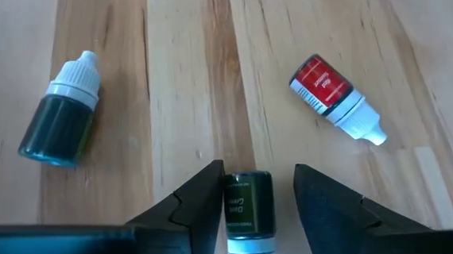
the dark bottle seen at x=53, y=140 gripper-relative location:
Left: 7.7 cm, up: 2.1 cm, back: 1.1 cm.
